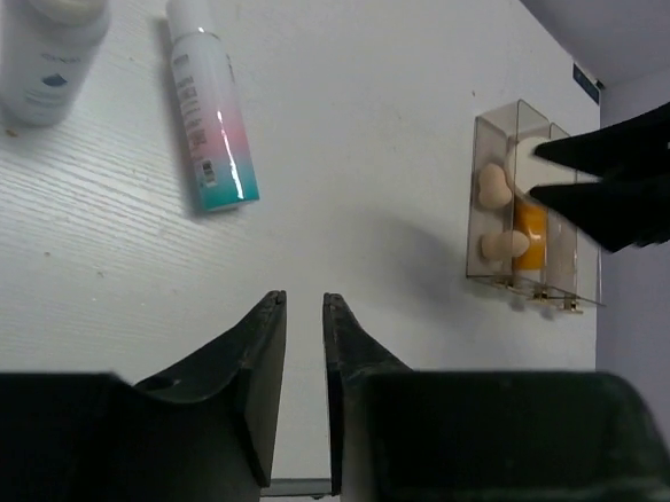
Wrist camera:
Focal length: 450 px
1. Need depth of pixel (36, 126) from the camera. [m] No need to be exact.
~0.29 m
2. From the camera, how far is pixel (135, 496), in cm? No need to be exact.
~4 cm
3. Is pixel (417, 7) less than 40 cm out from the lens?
Nope
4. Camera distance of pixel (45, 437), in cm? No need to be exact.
~3 cm
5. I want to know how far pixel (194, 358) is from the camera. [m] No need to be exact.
~0.09 m
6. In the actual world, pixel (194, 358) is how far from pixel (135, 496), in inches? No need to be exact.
~2 in
